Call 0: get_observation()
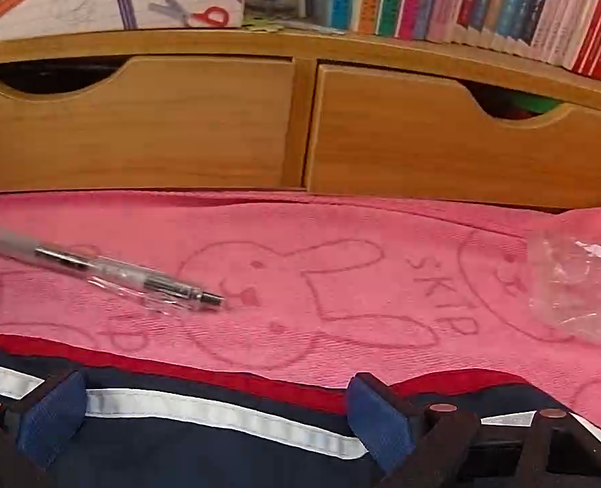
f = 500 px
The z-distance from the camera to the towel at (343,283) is 8.5 inches.
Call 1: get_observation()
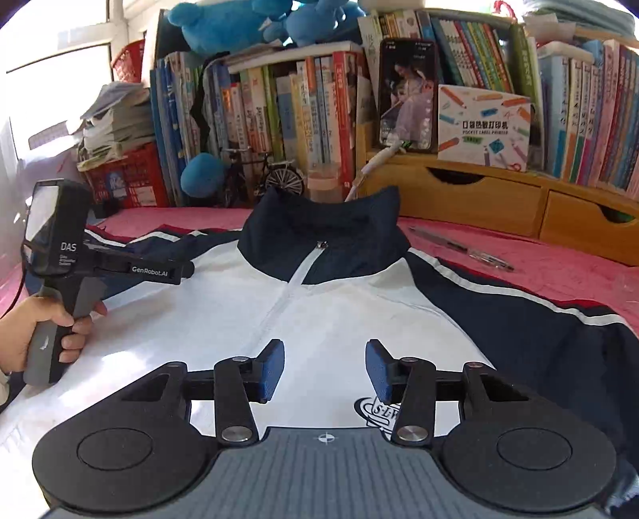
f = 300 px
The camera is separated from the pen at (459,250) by 12.4 inches.
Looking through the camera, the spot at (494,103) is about 9.9 inches away.
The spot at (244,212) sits 17.1 inches from the camera.
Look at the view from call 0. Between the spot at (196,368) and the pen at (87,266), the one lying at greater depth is the pen at (87,266).
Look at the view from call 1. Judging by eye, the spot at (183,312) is 9.6 inches from the camera.
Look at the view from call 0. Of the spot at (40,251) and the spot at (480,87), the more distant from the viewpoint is the spot at (480,87).
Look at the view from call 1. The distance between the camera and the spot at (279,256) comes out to 11.9 inches.
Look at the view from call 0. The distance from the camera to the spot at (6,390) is 4.5 inches.
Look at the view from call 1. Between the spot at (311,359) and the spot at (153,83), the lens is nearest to the spot at (311,359).
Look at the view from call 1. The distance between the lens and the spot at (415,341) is 7.7 inches.
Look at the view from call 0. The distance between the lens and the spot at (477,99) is 10.1 inches.
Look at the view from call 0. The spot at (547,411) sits 3.7 inches from the camera.
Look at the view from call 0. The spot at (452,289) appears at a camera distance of 8.8 inches.
